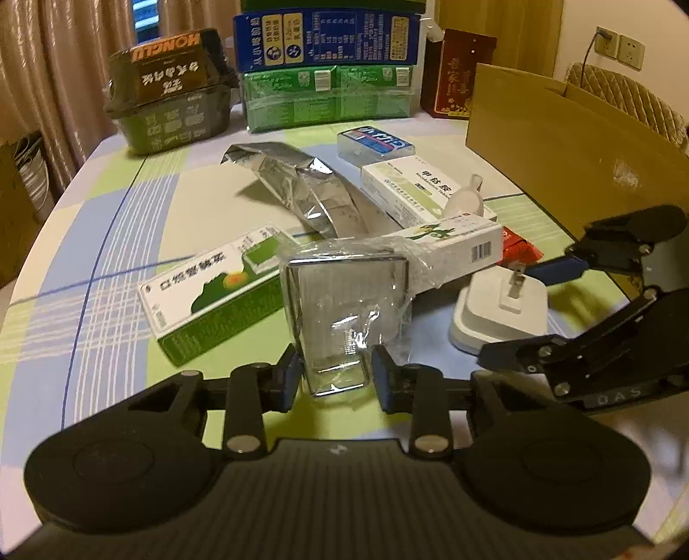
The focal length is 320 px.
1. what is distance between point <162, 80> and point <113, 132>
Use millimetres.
around 1135 millimetres
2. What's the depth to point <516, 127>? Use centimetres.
around 30.7 centimetres
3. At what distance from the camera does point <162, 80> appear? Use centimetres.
around 32.6 centimetres
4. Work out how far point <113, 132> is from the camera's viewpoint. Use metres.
around 1.073 metres
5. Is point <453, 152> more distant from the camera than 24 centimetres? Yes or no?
yes
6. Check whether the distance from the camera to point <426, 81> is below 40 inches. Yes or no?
yes
